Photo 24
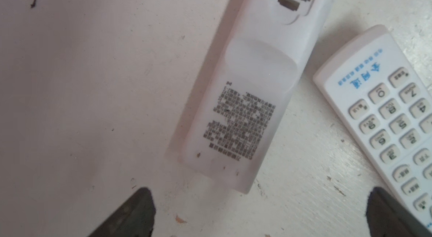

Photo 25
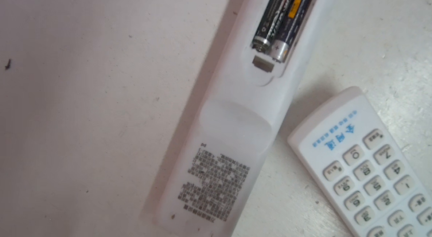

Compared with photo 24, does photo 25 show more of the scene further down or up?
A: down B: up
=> B
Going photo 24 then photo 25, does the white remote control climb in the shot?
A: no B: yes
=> A
